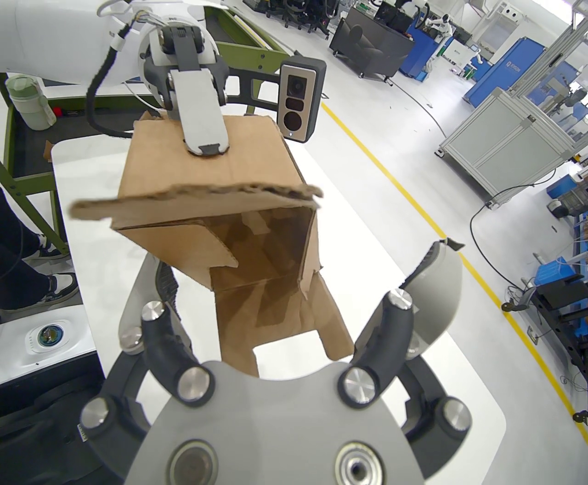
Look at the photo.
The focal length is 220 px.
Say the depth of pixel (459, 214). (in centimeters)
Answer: 214 centimetres.
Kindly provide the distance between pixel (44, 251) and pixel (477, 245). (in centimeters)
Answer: 295 centimetres.
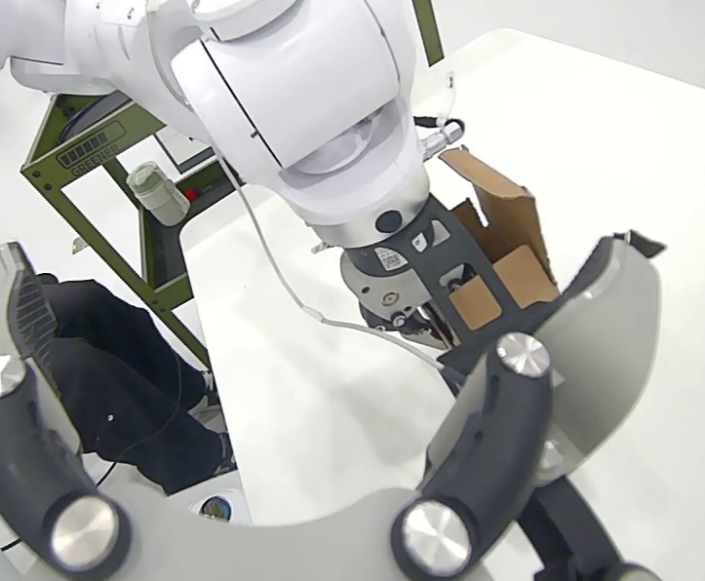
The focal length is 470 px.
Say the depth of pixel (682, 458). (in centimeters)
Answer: 34 centimetres.
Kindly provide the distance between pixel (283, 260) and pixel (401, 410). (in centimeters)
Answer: 24 centimetres.
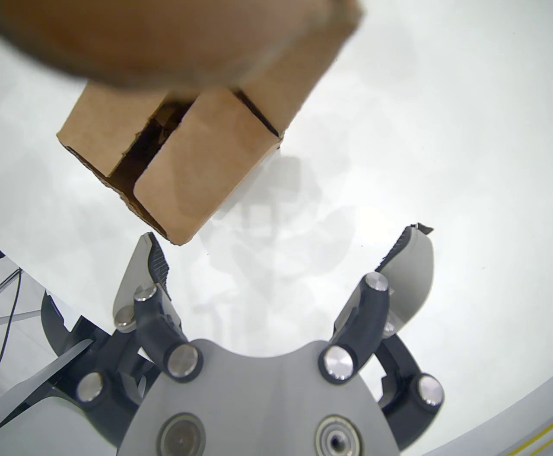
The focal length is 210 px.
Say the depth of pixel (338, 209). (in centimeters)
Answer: 18 centimetres.
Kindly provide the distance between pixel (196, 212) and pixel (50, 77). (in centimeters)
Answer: 20 centimetres.
